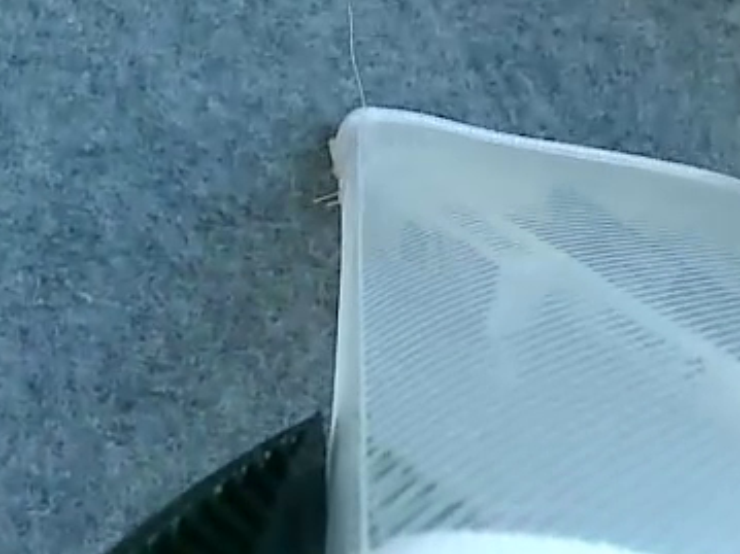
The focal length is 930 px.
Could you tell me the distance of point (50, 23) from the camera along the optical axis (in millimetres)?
272

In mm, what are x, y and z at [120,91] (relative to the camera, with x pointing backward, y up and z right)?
(-271, 54, -72)

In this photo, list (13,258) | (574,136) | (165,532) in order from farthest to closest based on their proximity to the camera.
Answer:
(574,136), (13,258), (165,532)

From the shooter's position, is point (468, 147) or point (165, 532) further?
point (468, 147)

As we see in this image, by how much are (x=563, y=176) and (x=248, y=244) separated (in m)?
0.093

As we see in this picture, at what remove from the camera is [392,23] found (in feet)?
0.930

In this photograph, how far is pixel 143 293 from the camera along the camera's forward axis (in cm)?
26.2

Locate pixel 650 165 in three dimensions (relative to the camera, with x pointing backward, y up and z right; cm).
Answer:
(-28.1, 3.3, 8.4)

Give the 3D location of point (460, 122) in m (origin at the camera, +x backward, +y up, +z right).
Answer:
(-0.280, 0.046, 0.027)

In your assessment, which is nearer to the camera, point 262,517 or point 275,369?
point 262,517

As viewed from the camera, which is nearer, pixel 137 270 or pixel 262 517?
pixel 262 517

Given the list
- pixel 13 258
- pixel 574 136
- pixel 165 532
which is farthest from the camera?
pixel 574 136

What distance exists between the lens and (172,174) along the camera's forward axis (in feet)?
0.881

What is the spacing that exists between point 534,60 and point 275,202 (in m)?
0.091

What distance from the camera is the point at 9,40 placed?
0.270 metres

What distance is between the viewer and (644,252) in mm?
252

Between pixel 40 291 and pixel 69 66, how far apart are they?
0.216 ft

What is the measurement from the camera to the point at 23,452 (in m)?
0.251

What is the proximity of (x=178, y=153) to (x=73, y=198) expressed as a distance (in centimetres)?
3.2

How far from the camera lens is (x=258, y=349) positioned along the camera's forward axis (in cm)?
26.3

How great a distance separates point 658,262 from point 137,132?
0.493 ft

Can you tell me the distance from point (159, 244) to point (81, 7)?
2.91 inches

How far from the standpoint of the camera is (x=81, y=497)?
0.251 metres
